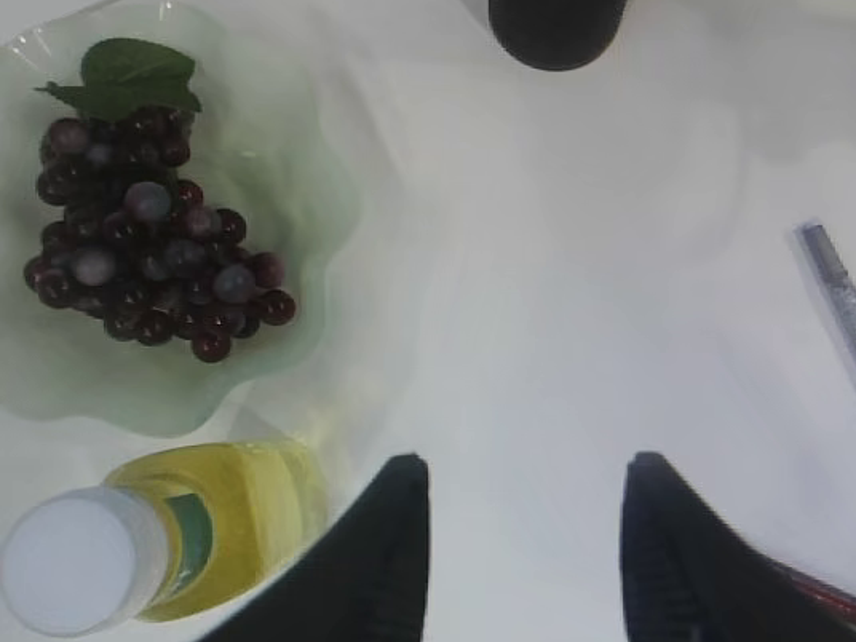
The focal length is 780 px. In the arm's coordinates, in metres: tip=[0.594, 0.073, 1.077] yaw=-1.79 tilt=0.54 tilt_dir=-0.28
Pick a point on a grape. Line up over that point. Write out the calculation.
Grape: at (147, 200)
Spot straight below the gripper: (497, 455)
Gap right in the image ≈ -0.160 m
Gap up in the image ≈ 0.115 m
Image right, in the arm's axes = (cos(yaw), sin(yaw)) = (cos(-1.79), sin(-1.79)) = (-0.217, -0.976)
Image up, in the arm's axes = (-sin(yaw), cos(yaw)) = (0.976, -0.217)
Move = gap right · image right + gap up · image up = -0.160 · (-0.217, -0.976) + 0.115 · (0.976, -0.217) = (0.147, 0.131) m
New position = tip + move = (0.594, 0.073) + (0.147, 0.131) = (0.741, 0.204) m
Distance to move = √(0.147² + 0.131²) = 0.197 m
Lined up to begin with (within 0.02 m)? 0.197 ≥ 0.02, so no
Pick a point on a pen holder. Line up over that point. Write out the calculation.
Pen holder: at (554, 15)
Spot straight below the gripper: (497, 455)
Gap right in the image ≈ 0.027 m
Gap up in the image ≈ 0.227 m
Image right, in the arm's axes = (cos(yaw), sin(yaw)) = (cos(-1.79), sin(-1.79)) = (-0.217, -0.976)
Image up, in the arm's axes = (-sin(yaw), cos(yaw)) = (0.976, -0.217)
Move = gap right · image right + gap up · image up = 0.027 · (-0.217, -0.976) + 0.227 · (0.976, -0.217) = (0.216, -0.076) m
New position = tip + move = (0.594, 0.073) + (0.216, -0.076) = (0.810, -0.003) m
Distance to move = √(0.216² + (-0.076)²) = 0.229 m
Lined up to begin with (within 0.02 m)? 0.229 ≥ 0.02, so no
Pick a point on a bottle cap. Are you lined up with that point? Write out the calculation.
Bottle cap: at (87, 558)
Spot straight below the gripper: (497, 455)
Gap right in the image ≈ -0.117 m
Gap up in the image ≈ -0.023 m
Image right, in the arm's axes = (cos(yaw), sin(yaw)) = (cos(-1.79), sin(-1.79)) = (-0.217, -0.976)
Image up, in the arm's axes = (-sin(yaw), cos(yaw)) = (0.976, -0.217)
Move = gap right · image right + gap up · image up = -0.117 · (-0.217, -0.976) + (-0.023) · (0.976, -0.217) = (0.003, 0.119) m
New position = tip + move = (0.594, 0.073) + (0.003, 0.119) = (0.597, 0.192) m
Distance to move = √(0.003² + 0.119²) = 0.119 m
Lined up (within 0.02 m)? 0.119 ≥ 0.02, so no
